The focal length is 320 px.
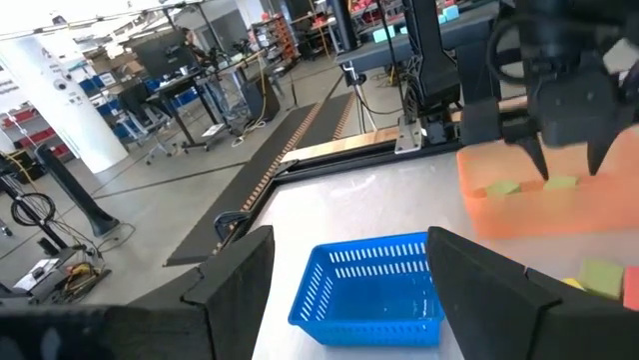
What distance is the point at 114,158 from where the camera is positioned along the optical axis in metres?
5.34

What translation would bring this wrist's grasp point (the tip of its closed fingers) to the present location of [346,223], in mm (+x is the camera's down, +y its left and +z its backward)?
(46, -30, -416)

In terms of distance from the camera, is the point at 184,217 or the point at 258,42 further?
the point at 258,42

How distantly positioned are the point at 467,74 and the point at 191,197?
295.8 centimetres

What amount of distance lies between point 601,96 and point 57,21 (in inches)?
248.42

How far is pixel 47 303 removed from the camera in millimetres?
2491

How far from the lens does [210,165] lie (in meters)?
3.88

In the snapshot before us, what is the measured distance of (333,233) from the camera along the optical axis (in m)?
0.52

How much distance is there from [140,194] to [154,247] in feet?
5.12

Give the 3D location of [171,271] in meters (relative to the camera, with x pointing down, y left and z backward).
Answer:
(0.623, 1.067, -2.268)

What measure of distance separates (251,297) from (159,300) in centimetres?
2.7

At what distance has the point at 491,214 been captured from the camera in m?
0.37

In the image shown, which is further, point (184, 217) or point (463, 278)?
point (184, 217)

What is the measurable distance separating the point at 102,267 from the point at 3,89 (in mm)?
3630

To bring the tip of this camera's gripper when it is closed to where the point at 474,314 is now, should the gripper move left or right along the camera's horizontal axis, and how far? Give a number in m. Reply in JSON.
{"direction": "right", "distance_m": 0.027}

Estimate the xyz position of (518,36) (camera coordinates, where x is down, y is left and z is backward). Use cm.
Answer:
(-13.1, -17.6, -28.7)

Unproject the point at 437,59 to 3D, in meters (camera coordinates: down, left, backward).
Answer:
(-0.195, -0.182, -0.508)

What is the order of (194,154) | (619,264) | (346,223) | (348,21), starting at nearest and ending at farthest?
(619,264)
(346,223)
(348,21)
(194,154)

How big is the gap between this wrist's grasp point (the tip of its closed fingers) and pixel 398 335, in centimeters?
23.2

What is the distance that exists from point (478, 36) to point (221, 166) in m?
3.27

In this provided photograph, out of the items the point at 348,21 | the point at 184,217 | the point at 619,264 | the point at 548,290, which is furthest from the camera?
the point at 184,217

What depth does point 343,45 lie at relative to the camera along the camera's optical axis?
101.6cm

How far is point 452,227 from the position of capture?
42.8 centimetres

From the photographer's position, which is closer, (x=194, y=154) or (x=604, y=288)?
(x=604, y=288)

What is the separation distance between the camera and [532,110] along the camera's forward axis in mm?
285

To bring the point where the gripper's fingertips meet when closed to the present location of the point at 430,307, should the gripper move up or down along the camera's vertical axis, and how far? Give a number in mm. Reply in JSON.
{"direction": "down", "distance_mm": 112}

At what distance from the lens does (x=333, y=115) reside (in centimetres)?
375.2
